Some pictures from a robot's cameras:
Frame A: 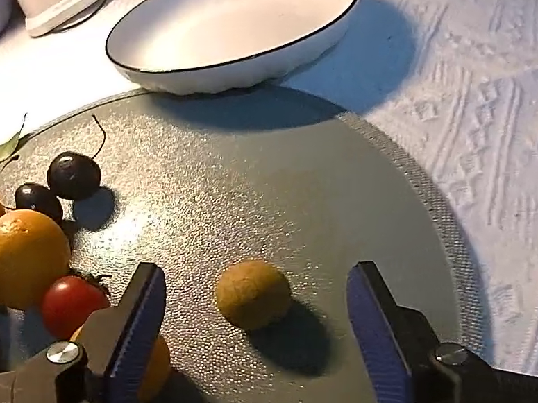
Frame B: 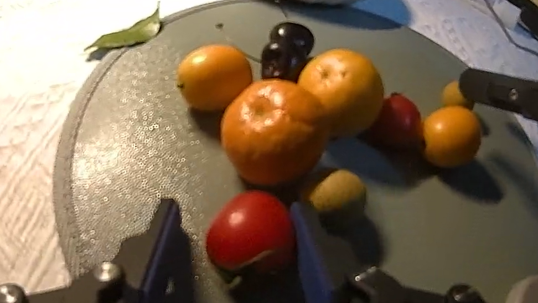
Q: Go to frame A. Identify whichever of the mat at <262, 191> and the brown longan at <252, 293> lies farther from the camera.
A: the mat
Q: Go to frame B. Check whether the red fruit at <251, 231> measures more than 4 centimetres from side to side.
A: no
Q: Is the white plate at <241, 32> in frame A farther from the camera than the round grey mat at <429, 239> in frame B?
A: yes
